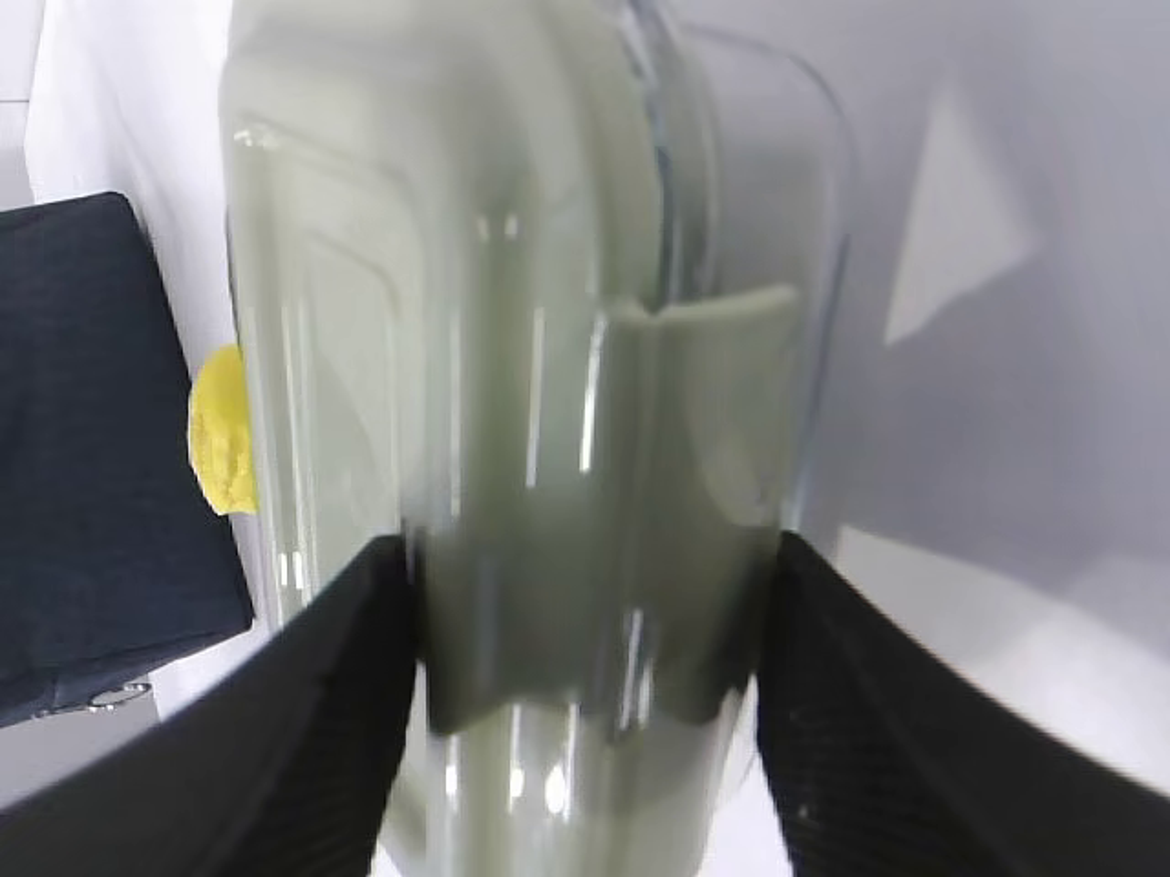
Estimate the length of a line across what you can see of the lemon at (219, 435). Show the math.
Real size ≈ 5.3 cm
Edges: (212, 353), (226, 513)
Apparent size = √((226 - 212)² + (513 - 353)²) = 161 px
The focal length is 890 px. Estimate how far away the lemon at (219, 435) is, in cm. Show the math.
Distance = focal length × real size / apparent size = 890 × 5.3 / 161 = 29.3 cm
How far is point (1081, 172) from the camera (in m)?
0.10
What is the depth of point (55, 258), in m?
0.43
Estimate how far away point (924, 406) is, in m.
0.12
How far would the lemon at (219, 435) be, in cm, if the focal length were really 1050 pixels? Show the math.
Distance = focal length × real size / apparent size = 1050 × 5.3 / 161 = 34.6 cm
